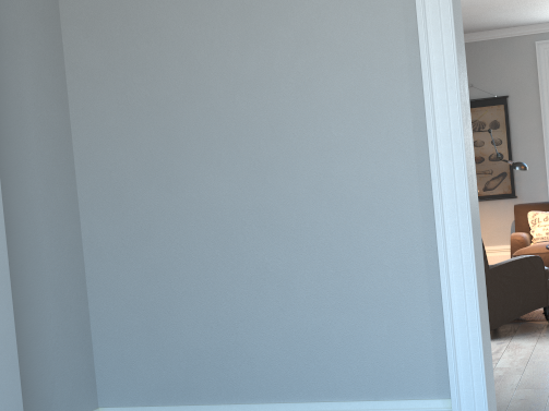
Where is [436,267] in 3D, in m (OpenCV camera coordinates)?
(0.62, 0.24, 3.66)

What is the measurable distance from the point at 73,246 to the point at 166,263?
0.40 metres

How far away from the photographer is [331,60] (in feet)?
12.3

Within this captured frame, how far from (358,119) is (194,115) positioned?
69 centimetres

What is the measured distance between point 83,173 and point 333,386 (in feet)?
4.54

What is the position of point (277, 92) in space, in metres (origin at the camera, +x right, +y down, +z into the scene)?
(0.01, -0.45, 3.84)

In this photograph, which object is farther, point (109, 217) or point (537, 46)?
point (537, 46)

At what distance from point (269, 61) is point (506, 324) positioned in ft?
14.1

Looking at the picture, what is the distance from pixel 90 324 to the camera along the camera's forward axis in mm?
4178

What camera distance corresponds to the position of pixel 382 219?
3.72 m

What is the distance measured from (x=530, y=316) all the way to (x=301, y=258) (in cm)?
428

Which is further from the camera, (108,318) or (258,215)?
(108,318)

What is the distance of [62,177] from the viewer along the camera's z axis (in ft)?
13.4

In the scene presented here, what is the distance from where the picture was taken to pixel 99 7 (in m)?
4.09

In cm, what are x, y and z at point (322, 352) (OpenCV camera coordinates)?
(19, 58, 383)

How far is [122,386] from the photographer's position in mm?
4143

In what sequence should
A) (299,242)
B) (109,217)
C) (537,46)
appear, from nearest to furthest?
(299,242) → (109,217) → (537,46)

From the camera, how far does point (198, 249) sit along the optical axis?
3996 mm

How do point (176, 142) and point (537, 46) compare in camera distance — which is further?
point (537, 46)

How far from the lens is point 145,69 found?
13.2ft

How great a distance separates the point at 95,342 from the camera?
4.18 m

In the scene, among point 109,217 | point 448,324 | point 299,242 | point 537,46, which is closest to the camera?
point 448,324

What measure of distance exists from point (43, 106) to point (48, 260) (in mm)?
623
